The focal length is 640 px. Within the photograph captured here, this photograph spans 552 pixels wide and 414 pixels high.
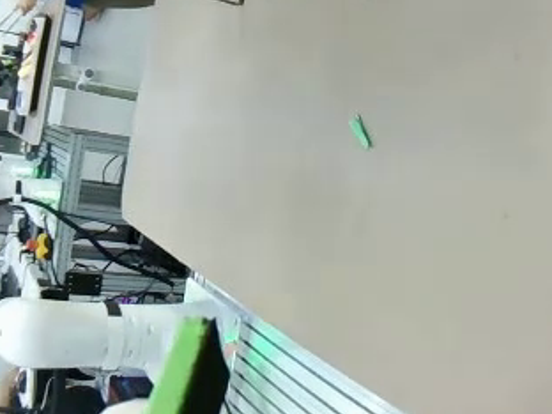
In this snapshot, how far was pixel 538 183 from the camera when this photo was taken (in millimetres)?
409

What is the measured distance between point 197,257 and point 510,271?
523 millimetres

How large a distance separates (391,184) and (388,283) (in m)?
0.08

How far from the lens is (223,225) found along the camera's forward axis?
81.3 centimetres

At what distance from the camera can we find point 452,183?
0.48 meters

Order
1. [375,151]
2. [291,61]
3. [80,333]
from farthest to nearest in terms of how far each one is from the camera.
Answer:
1. [80,333]
2. [291,61]
3. [375,151]

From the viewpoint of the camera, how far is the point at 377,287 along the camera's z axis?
549 mm

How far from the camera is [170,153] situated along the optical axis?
991 millimetres

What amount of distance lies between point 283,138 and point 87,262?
2.03 m

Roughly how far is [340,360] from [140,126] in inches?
27.11

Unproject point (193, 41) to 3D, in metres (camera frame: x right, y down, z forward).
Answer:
(-0.127, -0.250, 0.955)

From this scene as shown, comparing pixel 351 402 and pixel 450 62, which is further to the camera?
pixel 351 402

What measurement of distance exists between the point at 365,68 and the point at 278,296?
261 mm

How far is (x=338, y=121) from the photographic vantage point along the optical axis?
0.62 m

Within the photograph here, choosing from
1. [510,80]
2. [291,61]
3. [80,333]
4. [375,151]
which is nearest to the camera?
[510,80]

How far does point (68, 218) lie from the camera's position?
2319 millimetres

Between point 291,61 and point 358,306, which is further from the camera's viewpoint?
point 291,61

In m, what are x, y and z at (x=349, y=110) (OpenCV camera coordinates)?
(0.069, -0.091, 0.602)

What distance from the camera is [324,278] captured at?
619mm

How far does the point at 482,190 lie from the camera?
454mm

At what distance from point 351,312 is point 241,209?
0.806ft

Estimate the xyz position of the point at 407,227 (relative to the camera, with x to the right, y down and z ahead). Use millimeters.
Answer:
(108, 18, 521)
